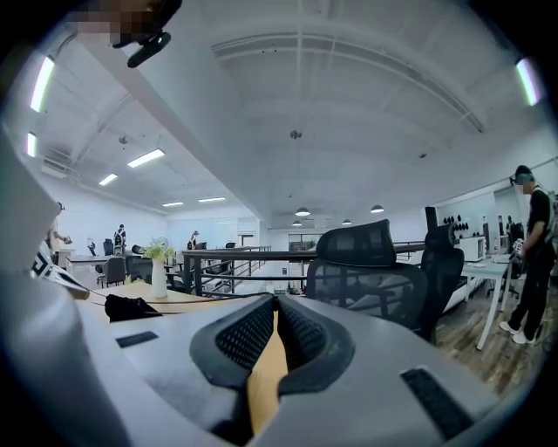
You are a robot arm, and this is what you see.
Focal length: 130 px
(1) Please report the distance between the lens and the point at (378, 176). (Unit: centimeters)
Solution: 364.1 cm or so.
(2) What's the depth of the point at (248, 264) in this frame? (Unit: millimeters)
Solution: It's 3437 mm away.
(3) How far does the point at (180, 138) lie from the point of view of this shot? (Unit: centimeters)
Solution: Close to 100.5 cm.
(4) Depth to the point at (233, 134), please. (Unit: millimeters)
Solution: 1878 mm, roughly.
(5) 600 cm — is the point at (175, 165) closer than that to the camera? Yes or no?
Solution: Yes
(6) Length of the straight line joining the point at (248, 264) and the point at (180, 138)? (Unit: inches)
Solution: Close to 121.9 in.
